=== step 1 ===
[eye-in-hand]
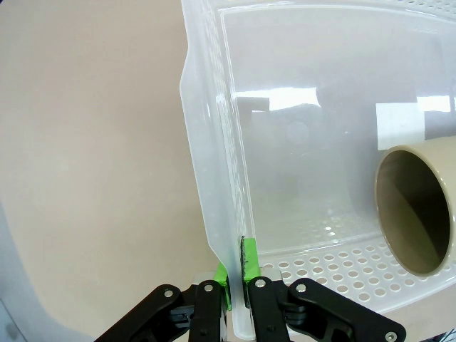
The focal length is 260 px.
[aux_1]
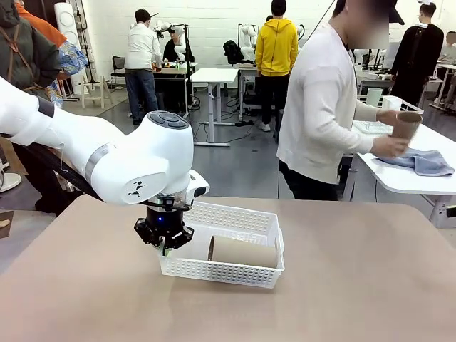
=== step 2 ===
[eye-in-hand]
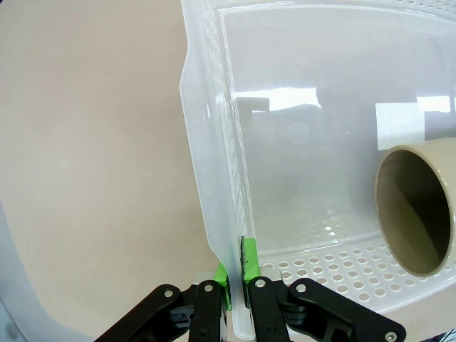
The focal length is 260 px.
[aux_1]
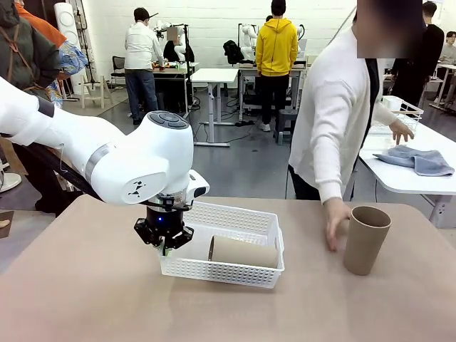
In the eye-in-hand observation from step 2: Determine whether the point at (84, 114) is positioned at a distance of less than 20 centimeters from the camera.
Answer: no
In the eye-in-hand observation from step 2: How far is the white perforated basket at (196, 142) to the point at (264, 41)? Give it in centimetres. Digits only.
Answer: 11.5
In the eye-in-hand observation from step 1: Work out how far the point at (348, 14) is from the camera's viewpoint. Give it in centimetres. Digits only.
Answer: 16.0
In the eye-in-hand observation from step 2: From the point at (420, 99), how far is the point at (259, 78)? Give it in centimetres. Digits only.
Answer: 14.0
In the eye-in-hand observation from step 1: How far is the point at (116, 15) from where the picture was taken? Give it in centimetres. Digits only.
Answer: 20.7
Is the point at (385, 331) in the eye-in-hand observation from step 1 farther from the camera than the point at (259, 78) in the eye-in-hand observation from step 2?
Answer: no
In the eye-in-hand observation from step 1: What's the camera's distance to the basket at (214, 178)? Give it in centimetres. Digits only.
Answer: 10.8
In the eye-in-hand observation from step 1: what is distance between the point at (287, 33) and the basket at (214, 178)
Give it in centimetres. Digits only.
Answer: 13.4
